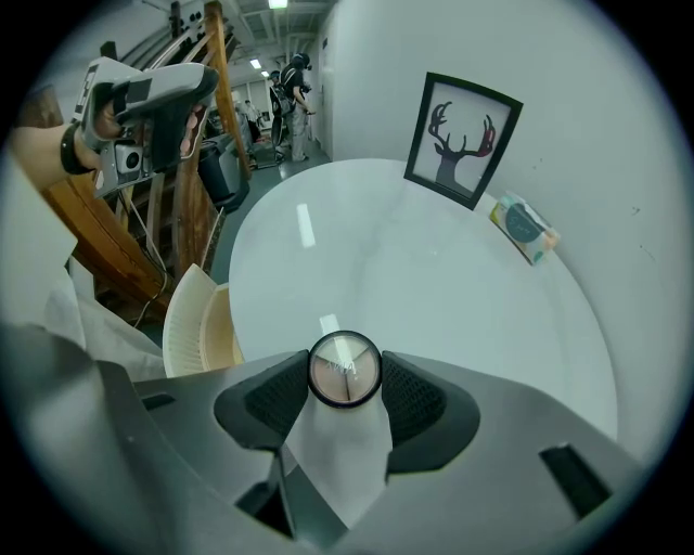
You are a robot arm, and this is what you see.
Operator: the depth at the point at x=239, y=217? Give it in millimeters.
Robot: Roughly 1351 mm from the viewpoint.
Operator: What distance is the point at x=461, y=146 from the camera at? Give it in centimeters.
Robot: Approximately 19.5 cm.
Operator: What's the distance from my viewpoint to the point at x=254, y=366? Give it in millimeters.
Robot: Maybe 67 mm.
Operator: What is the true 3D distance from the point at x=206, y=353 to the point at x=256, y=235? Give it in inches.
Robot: Around 9.5 in.
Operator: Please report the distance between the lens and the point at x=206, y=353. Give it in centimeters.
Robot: I'd say 22.6 cm.
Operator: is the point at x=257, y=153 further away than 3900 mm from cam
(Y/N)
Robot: N
